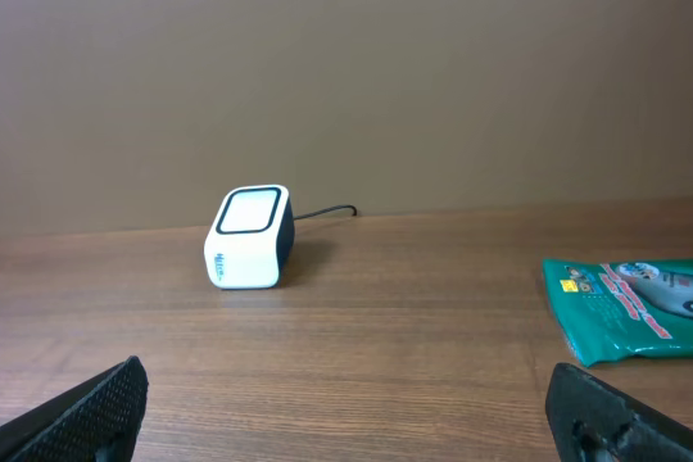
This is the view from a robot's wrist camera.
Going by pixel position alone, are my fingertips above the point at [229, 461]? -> Yes.
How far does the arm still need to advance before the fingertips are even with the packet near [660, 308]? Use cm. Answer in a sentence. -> The packet near [660, 308] is 22.5 cm ahead.
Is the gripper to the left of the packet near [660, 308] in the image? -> yes
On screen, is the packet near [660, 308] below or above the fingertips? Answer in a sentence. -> The packet near [660, 308] appears above the fingertips in the image.
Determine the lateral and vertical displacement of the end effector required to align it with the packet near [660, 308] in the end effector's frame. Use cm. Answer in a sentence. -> Shift 26.8 cm to the right and 13.8 cm down.
